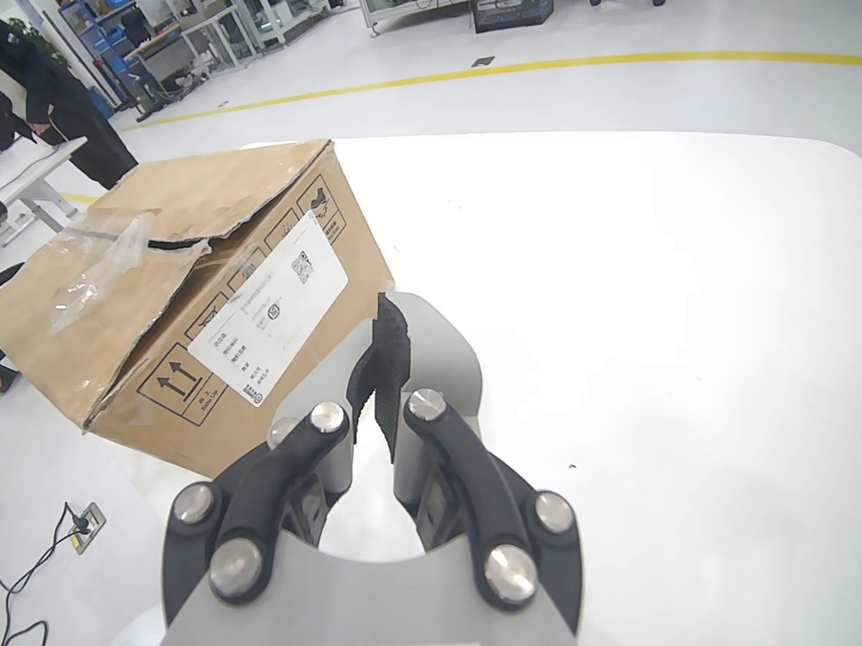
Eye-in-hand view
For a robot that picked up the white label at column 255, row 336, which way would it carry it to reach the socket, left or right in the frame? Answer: Left
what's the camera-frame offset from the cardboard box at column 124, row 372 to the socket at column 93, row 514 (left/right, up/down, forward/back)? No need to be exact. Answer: 30 inches left, 23 inches down, 36 inches forward
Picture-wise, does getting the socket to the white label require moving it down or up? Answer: Up
